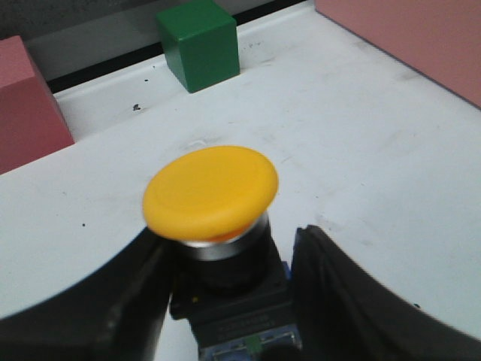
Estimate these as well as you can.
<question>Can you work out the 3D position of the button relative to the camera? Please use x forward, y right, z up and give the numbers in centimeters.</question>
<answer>(10.1, -0.8, -0.8)</answer>
